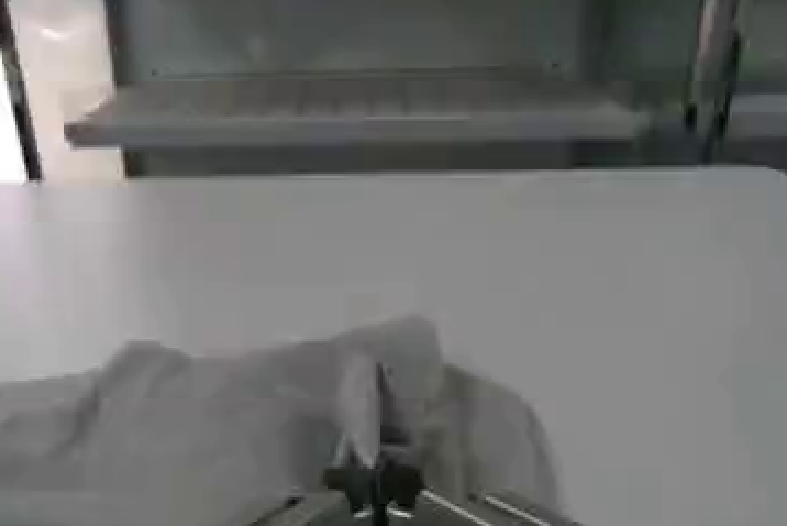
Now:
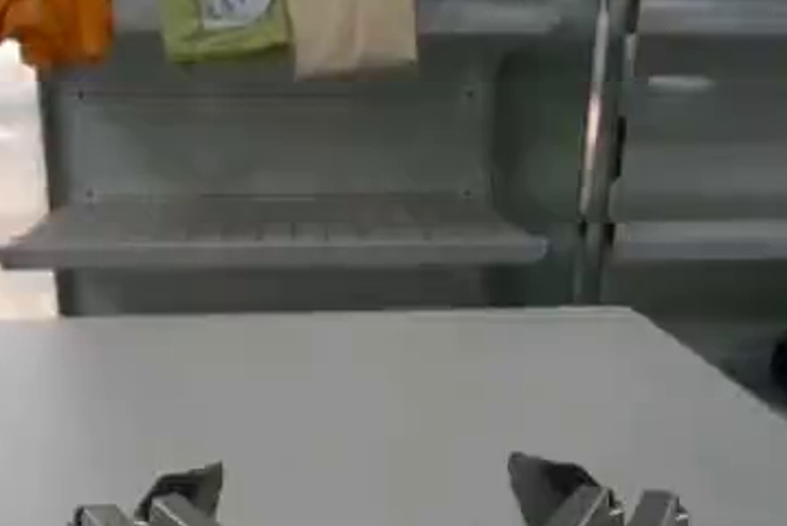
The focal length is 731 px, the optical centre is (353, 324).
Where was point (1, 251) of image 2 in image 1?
[70, 128]
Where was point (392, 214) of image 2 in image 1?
[476, 89]
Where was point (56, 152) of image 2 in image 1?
[120, 27]
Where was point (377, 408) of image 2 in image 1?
[500, 262]
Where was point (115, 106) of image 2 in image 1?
out of view
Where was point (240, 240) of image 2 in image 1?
[317, 115]
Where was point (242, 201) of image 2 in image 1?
[315, 78]
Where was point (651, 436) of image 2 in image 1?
out of view
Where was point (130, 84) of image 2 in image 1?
out of view
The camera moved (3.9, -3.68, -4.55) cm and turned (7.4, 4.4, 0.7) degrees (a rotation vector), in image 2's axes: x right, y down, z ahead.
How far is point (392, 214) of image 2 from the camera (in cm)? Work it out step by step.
Same point in image 1: (476, 89)
Lens distortion: small
Without the rotation = (476, 89) rotated by (-7.4, -4.4, -0.7) degrees = (414, 190)
Shift in y = 190 - 214 = -24 px
Pixels from centre = 190 - 324 = -134 px
Depth = (focal length * move down - pixels from centre * move ahead) / shift = (731 * (-3.68) - (-134) * (-4.55)) / (-24) = (-2690.08 - 609.7) / (-24) = -3299.78 / (-24) = 137.5 cm
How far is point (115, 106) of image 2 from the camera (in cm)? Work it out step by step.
Same point in image 1: out of view, so can't triangulate
Depth ~ 146.7 cm
